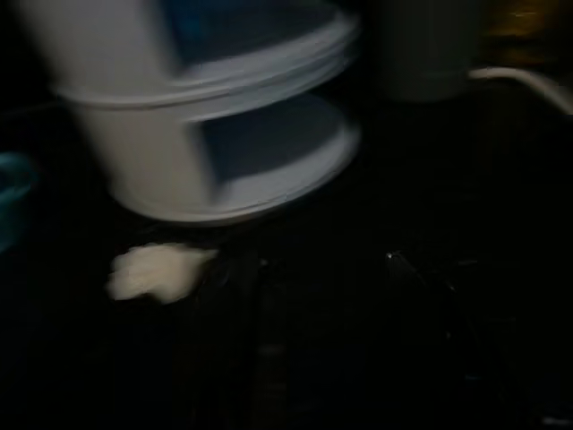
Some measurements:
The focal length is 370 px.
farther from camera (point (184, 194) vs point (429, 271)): point (184, 194)
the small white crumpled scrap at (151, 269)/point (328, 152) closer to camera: the small white crumpled scrap at (151, 269)
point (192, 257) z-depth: 248 mm
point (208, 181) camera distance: 263 mm
